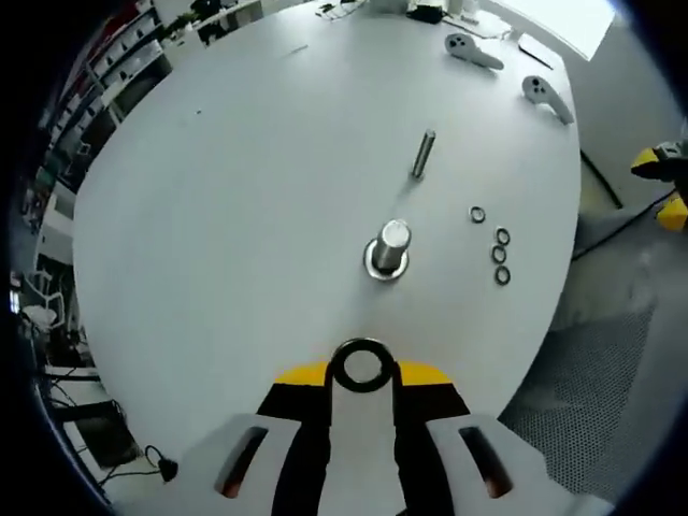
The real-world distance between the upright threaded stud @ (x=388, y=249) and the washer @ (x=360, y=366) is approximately 10.1 centimetres.
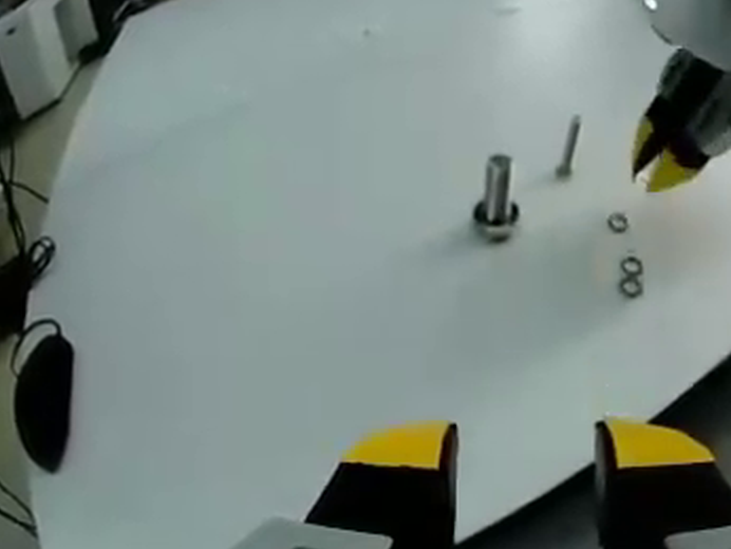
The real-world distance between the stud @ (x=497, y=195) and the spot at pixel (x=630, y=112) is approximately 25.0 centimetres.
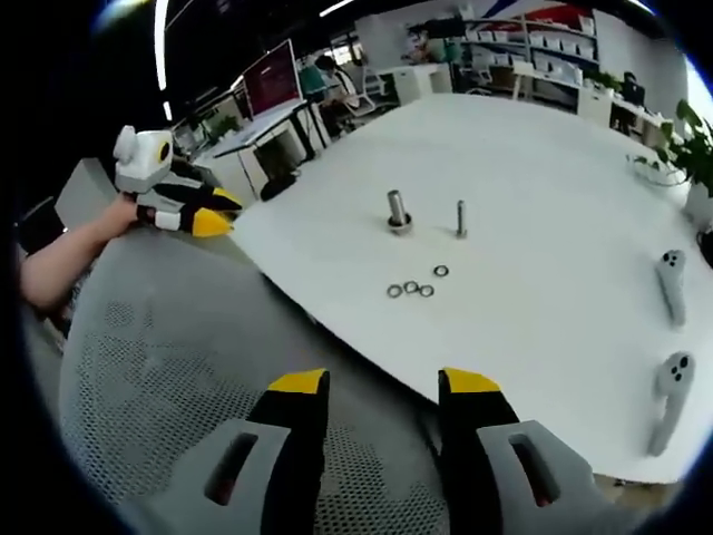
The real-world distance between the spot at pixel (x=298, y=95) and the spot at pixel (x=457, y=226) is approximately 66.0 centimetres.
